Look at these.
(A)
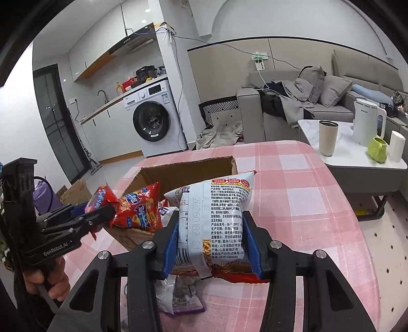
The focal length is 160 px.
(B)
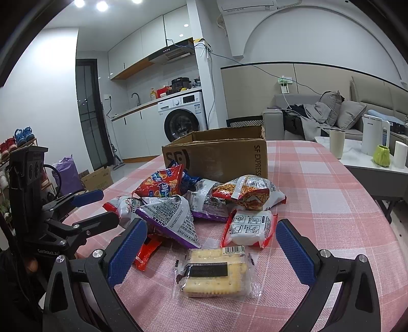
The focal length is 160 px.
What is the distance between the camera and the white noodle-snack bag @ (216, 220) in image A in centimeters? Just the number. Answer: 10.4
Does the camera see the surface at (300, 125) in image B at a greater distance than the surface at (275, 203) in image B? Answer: Yes
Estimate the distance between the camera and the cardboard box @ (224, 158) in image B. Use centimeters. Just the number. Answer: 26.9
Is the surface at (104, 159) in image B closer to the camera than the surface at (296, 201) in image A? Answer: No
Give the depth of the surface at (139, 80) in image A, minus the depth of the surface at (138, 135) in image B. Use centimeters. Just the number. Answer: -55.7
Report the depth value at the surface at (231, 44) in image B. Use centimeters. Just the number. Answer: 225.7
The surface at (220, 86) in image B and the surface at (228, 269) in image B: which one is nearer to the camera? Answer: surface at (228, 269) in image B
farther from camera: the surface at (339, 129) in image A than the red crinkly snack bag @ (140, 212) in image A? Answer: Yes
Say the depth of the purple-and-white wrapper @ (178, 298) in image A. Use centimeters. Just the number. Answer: 16.3
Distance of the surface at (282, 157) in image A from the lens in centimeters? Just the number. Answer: 45.0
